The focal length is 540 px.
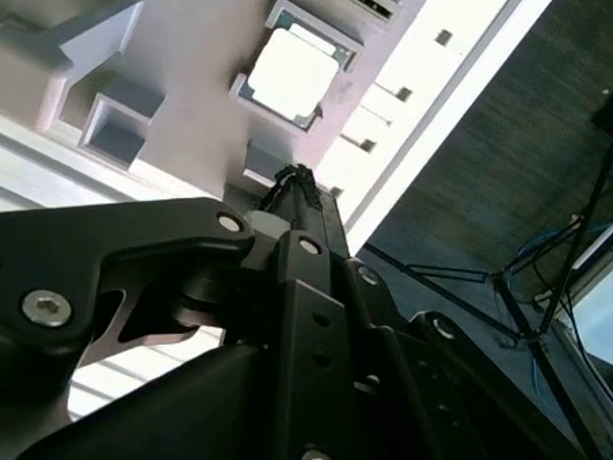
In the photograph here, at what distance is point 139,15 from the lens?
1.012ft

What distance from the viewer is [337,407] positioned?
7.8 cm

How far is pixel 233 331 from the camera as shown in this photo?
0.115 meters

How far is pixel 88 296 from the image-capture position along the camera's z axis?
0.258 ft

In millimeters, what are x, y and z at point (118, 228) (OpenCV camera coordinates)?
(-34, 0, 96)

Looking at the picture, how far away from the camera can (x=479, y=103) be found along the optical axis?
3.970 ft

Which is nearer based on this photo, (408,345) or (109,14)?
(408,345)

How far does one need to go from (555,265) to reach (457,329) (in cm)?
133.5

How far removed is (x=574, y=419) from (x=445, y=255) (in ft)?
1.818

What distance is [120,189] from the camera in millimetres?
372

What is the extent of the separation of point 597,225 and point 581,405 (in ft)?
1.414

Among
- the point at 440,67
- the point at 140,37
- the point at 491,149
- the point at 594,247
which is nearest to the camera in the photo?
the point at 140,37

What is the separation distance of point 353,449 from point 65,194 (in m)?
0.353

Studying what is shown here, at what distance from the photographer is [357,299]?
0.392 feet

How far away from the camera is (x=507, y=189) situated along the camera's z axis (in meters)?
1.321

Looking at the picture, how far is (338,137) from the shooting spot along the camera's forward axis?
0.358 metres

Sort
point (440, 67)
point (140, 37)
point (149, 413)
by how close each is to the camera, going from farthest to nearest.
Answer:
point (440, 67) > point (140, 37) > point (149, 413)

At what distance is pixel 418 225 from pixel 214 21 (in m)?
1.110

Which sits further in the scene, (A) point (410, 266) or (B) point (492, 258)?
(B) point (492, 258)

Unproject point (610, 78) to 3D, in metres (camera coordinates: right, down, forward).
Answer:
(0.645, -0.322, 1.190)

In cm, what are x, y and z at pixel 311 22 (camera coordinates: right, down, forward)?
(0.2, -11.6, 30.3)

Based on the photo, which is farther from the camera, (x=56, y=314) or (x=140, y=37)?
(x=140, y=37)

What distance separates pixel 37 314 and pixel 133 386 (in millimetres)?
434
